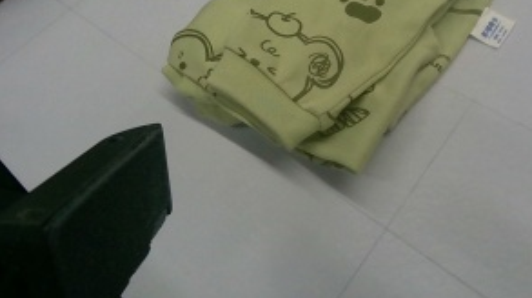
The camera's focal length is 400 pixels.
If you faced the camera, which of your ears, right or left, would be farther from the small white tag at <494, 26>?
right
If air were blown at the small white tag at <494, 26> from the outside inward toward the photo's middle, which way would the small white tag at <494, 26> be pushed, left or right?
left
